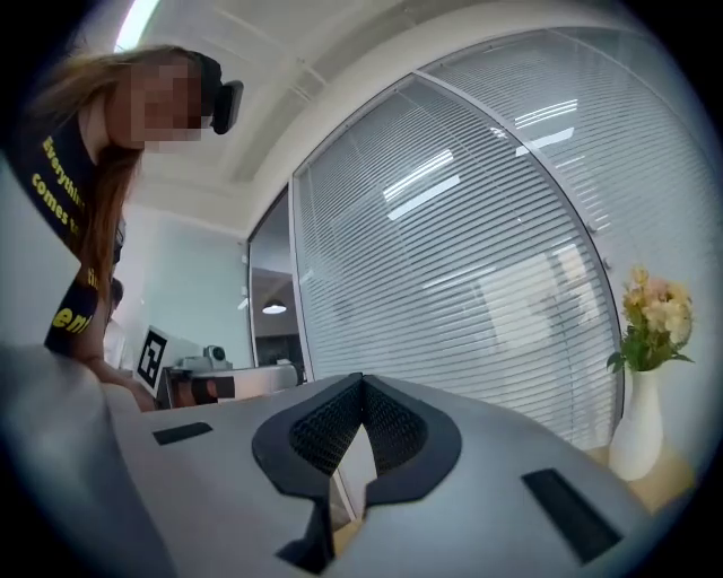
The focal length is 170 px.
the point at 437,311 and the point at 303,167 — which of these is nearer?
the point at 437,311

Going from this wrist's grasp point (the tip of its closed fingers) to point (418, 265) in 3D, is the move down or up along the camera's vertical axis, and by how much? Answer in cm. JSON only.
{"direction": "up", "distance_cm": 12.4}

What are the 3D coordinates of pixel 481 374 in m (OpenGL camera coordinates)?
(0.325, -0.235, -0.384)

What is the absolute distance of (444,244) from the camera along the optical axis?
47.2 centimetres

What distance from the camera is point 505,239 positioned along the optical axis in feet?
1.205

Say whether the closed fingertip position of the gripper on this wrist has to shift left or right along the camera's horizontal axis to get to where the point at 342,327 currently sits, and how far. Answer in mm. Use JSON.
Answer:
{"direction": "left", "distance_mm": 73}

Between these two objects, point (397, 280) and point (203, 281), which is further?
point (203, 281)

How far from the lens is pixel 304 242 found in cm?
87.5

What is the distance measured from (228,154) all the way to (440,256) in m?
2.330

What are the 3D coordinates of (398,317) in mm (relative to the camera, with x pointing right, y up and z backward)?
(115, -96, -547)

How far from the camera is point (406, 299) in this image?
0.538m

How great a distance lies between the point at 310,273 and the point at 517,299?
31.81 inches

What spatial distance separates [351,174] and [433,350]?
0.827 metres

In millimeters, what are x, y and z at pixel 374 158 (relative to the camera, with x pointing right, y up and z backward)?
(52, 587, -662)

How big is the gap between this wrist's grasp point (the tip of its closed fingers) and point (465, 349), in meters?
0.443

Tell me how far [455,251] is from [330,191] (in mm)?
696

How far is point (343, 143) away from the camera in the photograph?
31.68 inches

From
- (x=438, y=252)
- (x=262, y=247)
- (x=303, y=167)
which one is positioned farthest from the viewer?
(x=262, y=247)

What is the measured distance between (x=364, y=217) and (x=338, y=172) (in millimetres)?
379

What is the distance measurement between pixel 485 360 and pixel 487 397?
0.370 ft

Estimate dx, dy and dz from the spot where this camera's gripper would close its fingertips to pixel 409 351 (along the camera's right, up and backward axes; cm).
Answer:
(15.4, -14.8, -40.8)

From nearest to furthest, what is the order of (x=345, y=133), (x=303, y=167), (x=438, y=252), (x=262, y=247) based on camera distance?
1. (x=438, y=252)
2. (x=345, y=133)
3. (x=303, y=167)
4. (x=262, y=247)

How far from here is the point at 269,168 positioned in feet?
4.661

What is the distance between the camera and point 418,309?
1.679 feet

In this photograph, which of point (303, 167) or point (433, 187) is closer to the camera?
point (433, 187)

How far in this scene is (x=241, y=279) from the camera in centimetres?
133.7

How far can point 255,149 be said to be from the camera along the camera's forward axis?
56.29 inches
